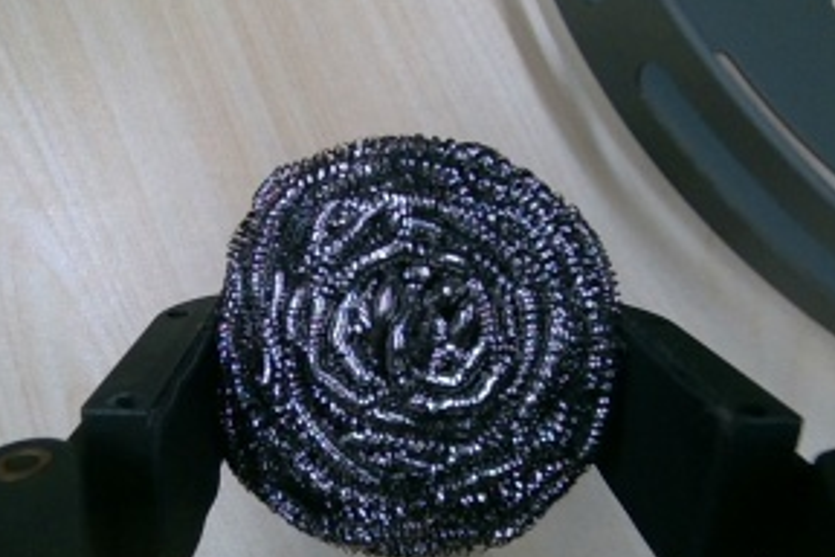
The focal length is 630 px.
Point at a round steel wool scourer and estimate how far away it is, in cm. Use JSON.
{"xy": [418, 340], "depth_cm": 6.7}
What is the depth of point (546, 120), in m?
0.173
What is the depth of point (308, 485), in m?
0.069
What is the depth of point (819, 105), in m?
0.168
